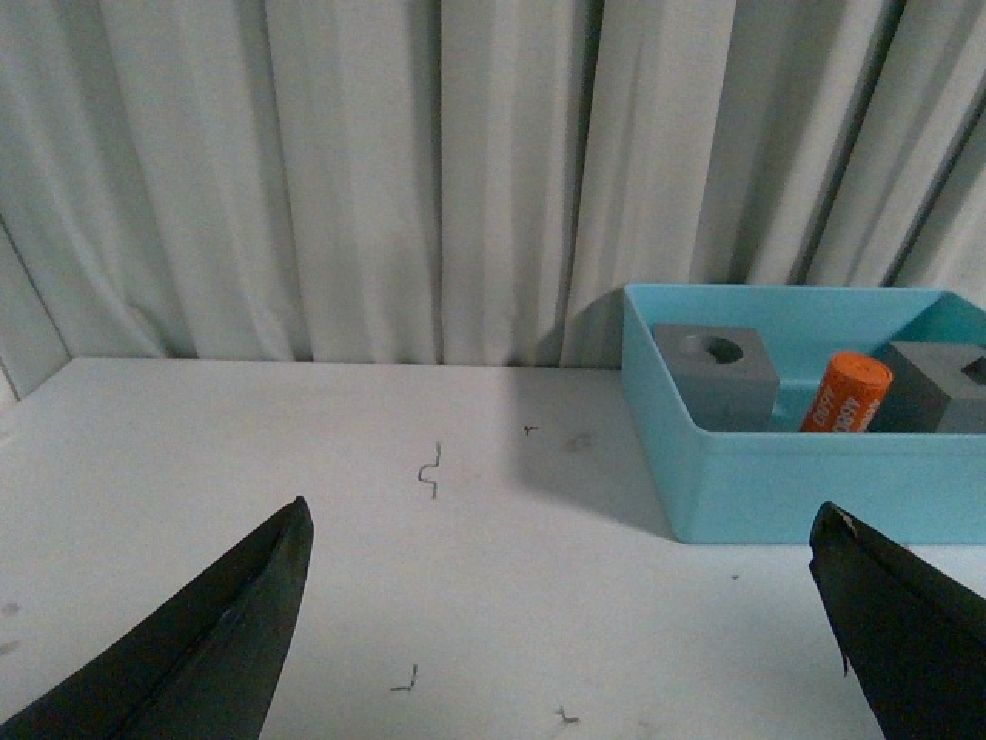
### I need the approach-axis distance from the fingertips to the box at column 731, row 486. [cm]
23.1 centimetres or so.

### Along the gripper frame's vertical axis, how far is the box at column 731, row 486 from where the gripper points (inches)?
Shift 7.4 inches down.

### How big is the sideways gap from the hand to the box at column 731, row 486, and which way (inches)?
For the box at column 731, row 486: 5.7 inches right.

